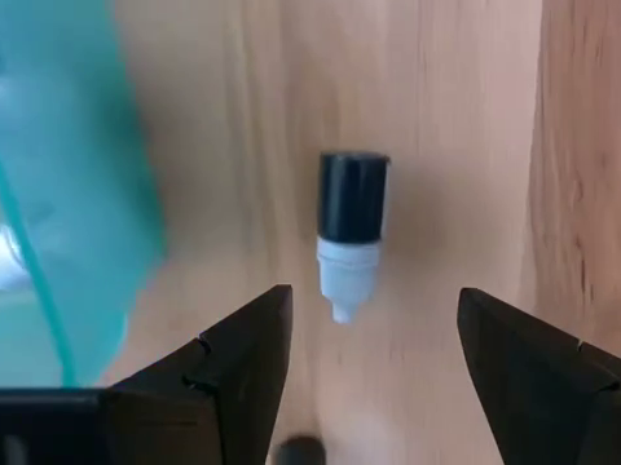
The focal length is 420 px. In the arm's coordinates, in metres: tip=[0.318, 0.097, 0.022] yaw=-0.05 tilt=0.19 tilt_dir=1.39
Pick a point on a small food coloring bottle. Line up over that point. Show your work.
Small food coloring bottle: at (352, 233)
Going straight down, the gripper lands at: (377, 285)
Error right in the image ~ -0.008 m
Error up in the image ~ 0.019 m
Image right, in the arm's axes = (cos(yaw), sin(yaw)) = (cos(-0.05), sin(-0.05)) = (0.999, -0.050)
Image up, in the arm's axes = (-sin(yaw), cos(yaw)) = (0.050, 0.999)
Move = error right * image right + error up * image up = -0.008 * (0.999, -0.050) + 0.019 * (0.050, 0.999) = (-0.007, 0.019) m
Target = tip + move = (0.318, 0.097) + (-0.007, 0.019) = (0.311, 0.116) m
Length of the move = sqrt((-0.007)**2 + 0.019**2) = 0.02025 m
Already lined up (within 0.02 m)? 0.02025 >= 0.02, so no
